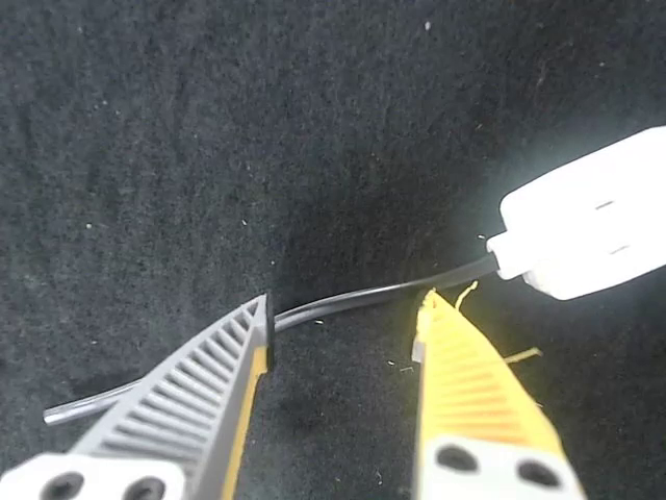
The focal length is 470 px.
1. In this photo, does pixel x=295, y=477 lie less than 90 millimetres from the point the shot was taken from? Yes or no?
no
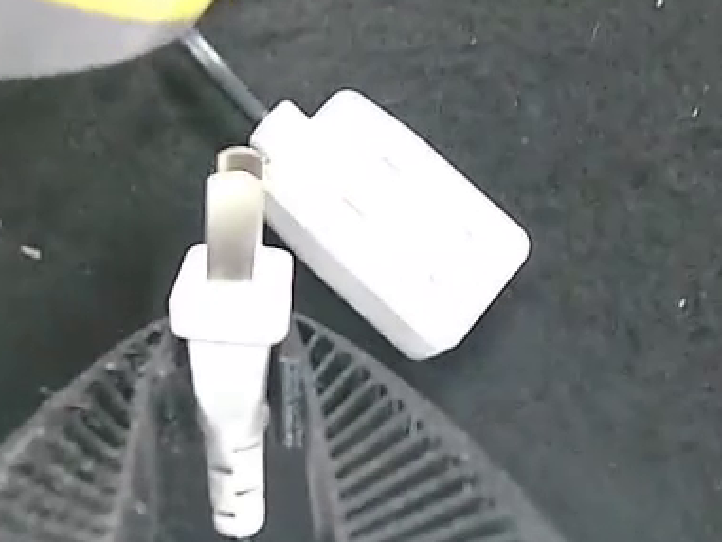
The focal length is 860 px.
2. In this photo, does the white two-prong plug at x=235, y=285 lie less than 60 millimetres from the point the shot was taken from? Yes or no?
no
